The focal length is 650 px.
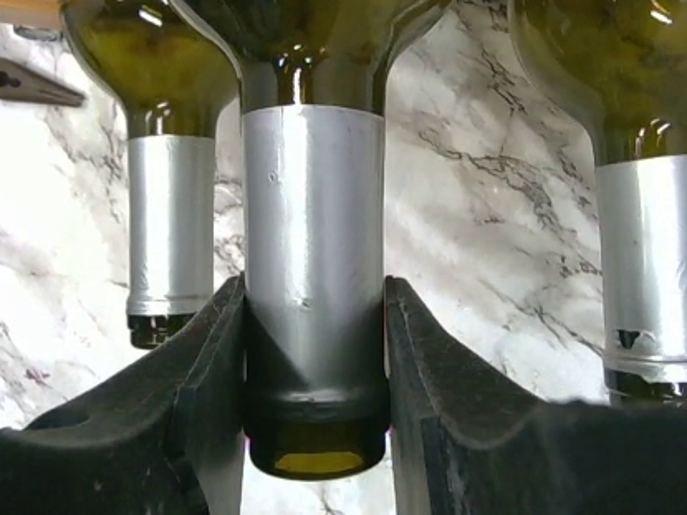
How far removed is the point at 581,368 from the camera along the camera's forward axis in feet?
0.85

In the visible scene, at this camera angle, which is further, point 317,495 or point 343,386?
point 317,495

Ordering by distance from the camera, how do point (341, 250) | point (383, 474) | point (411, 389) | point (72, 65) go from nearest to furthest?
1. point (411, 389)
2. point (341, 250)
3. point (383, 474)
4. point (72, 65)

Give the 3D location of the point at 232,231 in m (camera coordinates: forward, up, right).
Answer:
(0.302, 0.013, -0.051)

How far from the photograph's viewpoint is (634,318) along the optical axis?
17.1 centimetres

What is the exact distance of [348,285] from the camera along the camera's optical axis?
0.12 meters

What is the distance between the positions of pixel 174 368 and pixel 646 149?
13.2 centimetres

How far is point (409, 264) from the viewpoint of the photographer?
27.8 cm

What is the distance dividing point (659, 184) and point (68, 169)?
0.905 ft

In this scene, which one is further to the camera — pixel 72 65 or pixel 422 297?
pixel 72 65

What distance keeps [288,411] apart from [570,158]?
185mm

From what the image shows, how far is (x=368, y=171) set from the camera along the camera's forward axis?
0.406ft

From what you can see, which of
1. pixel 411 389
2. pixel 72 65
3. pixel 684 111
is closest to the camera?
pixel 411 389

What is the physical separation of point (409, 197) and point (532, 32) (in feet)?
0.37

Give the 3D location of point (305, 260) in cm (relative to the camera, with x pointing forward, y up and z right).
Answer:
(12.0, 0.0, -0.7)

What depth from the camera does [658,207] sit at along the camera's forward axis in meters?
0.17

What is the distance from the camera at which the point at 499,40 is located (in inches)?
10.48

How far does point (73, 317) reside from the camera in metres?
0.33

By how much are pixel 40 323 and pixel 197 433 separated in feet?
0.91

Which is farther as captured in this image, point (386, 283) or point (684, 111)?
point (684, 111)

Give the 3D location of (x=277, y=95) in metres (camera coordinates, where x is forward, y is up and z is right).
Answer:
(0.119, 0.030, -0.012)

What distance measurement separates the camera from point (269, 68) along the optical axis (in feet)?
0.39
